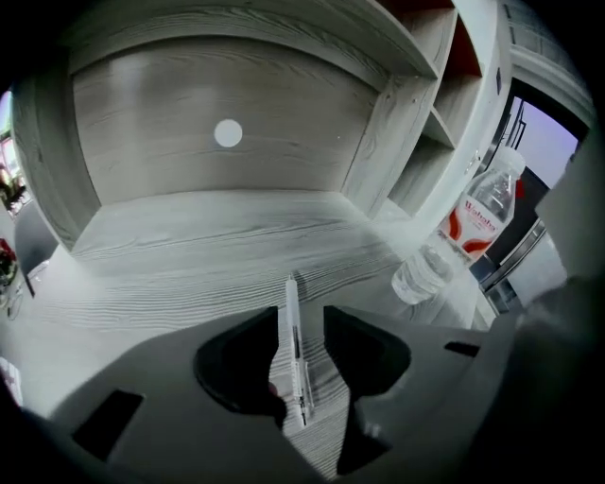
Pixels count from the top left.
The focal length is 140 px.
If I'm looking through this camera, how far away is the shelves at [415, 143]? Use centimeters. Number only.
19.4
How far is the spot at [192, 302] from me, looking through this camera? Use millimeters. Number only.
127
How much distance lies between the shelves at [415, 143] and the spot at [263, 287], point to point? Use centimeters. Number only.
35.3
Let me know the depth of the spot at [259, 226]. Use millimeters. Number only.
229
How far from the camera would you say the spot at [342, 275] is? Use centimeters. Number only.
20.2
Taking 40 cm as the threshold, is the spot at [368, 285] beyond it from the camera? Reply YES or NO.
NO
